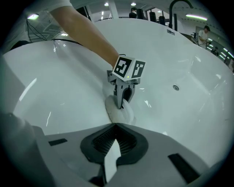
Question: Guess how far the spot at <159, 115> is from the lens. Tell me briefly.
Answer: Roughly 301 millimetres.

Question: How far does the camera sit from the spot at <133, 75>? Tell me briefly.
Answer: Depth: 150 millimetres.

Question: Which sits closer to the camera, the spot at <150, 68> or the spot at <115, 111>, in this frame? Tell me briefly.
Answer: The spot at <115, 111> is nearer.

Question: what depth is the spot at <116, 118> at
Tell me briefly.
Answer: Roughly 233 millimetres from the viewpoint.

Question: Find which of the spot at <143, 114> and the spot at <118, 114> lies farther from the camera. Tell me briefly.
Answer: That would be the spot at <143, 114>.

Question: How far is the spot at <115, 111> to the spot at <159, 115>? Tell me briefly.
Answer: That's roughly 297 millimetres.

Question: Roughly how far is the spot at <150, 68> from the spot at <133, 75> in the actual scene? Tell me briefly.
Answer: It's about 280 millimetres.

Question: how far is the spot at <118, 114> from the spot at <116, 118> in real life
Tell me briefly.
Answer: Roughly 20 millimetres in a straight line.

